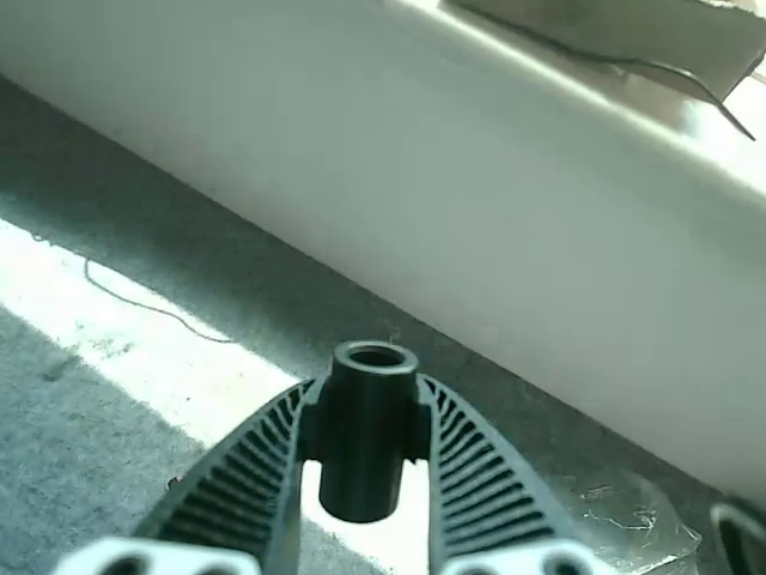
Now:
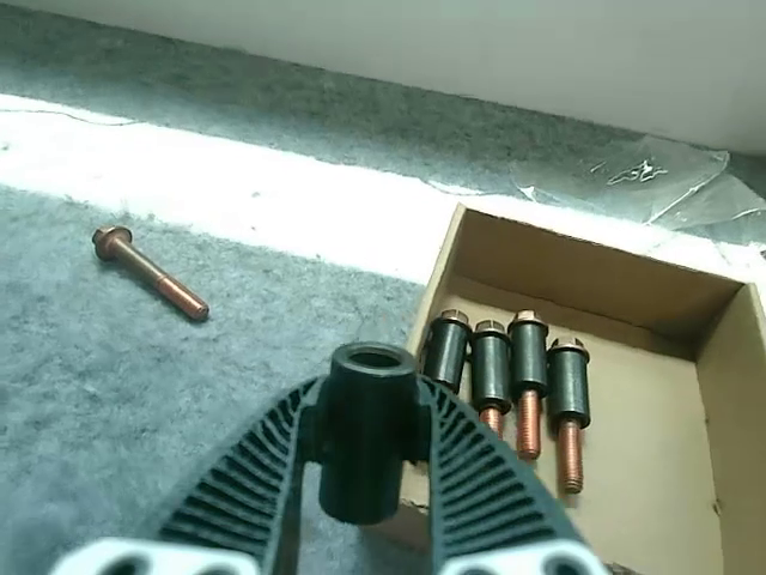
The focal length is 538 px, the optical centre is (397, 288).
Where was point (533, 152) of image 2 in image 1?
[543, 454]
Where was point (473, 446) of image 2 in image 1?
on the gripper
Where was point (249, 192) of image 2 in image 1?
hidden
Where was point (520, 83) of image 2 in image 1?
[553, 378]
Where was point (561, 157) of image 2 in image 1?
[568, 465]
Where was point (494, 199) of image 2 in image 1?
hidden
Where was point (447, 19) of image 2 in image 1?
[506, 318]
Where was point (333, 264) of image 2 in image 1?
[344, 547]
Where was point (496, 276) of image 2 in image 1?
out of view
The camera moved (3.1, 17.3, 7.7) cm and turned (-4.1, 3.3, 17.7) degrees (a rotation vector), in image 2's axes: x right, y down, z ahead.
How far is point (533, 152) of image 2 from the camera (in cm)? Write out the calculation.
In image 1: (543, 454)
Lens distortion: small
Corrected for the turn = (543, 454) rotated by (4.1, -3.3, -17.7) degrees = (545, 365)
Shift in y = 365 - 152 = 213 px
Pixels from centre = 365 - 288 = 77 px
Depth = (focal length × move down - pixels from centre × move ahead) / shift = (538 × 17.3 - 77 × 7.7) / 213 = (9307.4 - 592.9) / 213 = 8714.5 / 213 = 40.9 cm
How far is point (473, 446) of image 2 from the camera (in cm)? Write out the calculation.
In image 1: it moves with the camera, so can't triangulate
Depth by eye ≈ 10.2 cm
